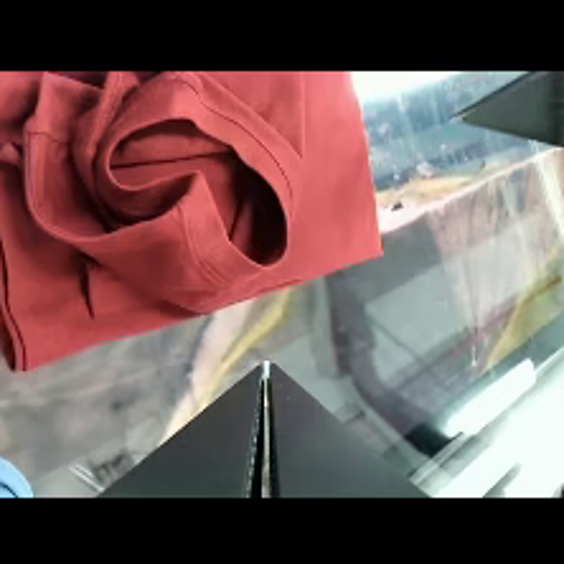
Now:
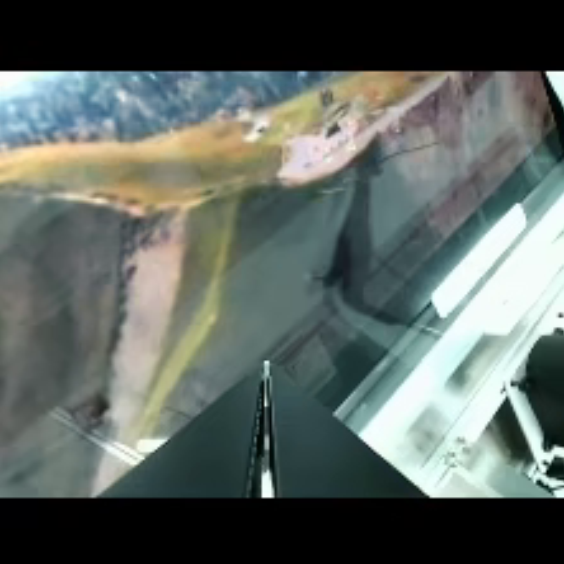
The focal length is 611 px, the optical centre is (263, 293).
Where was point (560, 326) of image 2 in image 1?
out of view
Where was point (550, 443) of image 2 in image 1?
out of view
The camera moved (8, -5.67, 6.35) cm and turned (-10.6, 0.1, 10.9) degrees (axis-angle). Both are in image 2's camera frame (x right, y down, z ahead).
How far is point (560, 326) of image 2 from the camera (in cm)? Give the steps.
In image 1: out of view, so can't triangulate
Estimated depth ~ 73.5 cm
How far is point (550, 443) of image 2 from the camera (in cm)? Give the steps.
In image 1: out of view, so can't triangulate
Estimated depth ~ 72.0 cm
